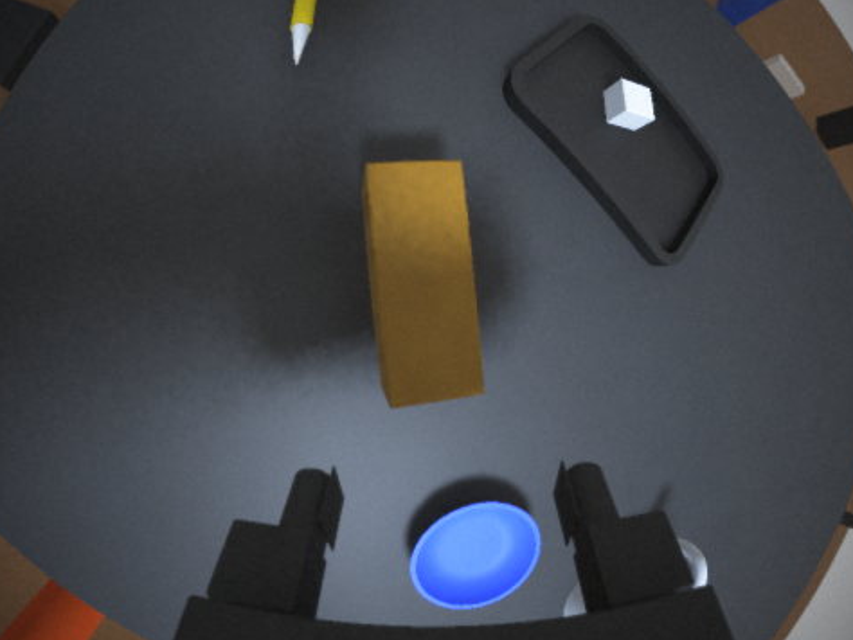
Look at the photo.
### What's the range from the camera to the tray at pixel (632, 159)?
A) 146 mm
B) 625 mm
C) 385 mm
D) 237 mm
D)

### How deep is the marker relative to the fingertips, in the gripper's pointing direction?
A) 153 mm
B) 40 mm
C) 298 mm
D) 78 mm
A)

### Depth of the bowl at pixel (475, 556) from the viewer?
A) 391 mm
B) 218 mm
B)

### How far forward until the jaws are level with the block at pixel (628, 105)?
A) 50 mm
B) 161 mm
C) 74 mm
D) 109 mm
B)

### The block at pixel (422, 281) within 100 mm of the fingers' ends?
A) No
B) Yes
B)

### Align with the tray: left or right?
A) left
B) right
B)

### Tell me how to nudge the arm so it's aiming right at the block at pixel (628, 105).
A) left by 113 mm; down by 121 mm
B) right by 113 mm; down by 121 mm
C) right by 113 mm; up by 121 mm
D) left by 113 mm; up by 121 mm
C)

